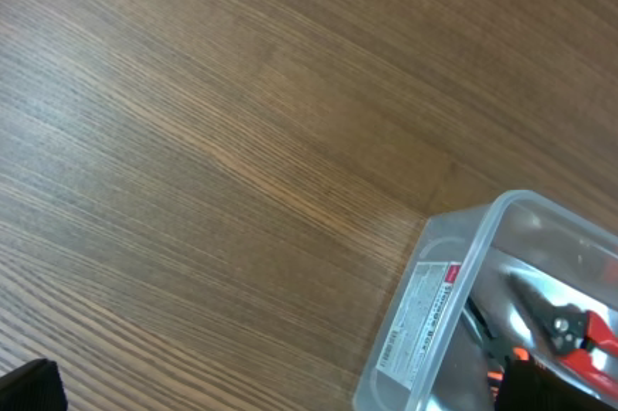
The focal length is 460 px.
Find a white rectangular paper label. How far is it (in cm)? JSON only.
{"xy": [433, 277], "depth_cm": 30.1}
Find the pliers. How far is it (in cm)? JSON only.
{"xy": [574, 329], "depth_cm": 37.1}
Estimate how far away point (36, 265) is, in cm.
30.0
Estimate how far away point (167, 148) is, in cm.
32.1
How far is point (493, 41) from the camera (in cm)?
38.0
